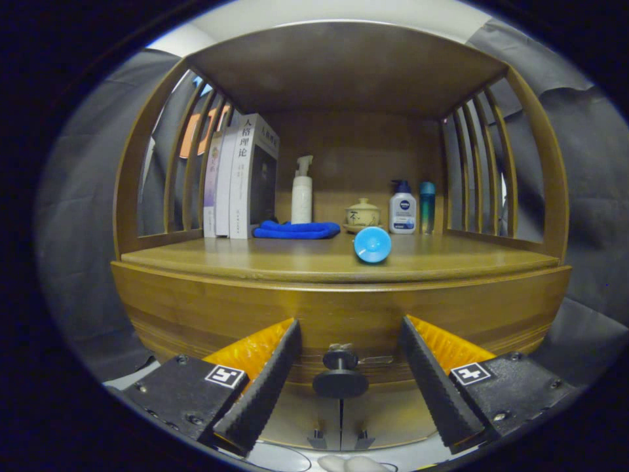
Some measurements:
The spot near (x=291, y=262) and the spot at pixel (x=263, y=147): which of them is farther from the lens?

the spot at pixel (x=263, y=147)

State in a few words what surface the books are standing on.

A wooden cabinet shelf

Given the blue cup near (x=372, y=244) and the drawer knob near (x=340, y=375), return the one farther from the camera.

the blue cup

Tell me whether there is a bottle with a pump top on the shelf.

Yes, there is a bottle with a pump top on the shelf.

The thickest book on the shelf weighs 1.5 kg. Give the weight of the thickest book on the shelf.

1.5 kg

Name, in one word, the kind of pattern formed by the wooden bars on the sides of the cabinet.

Slatted

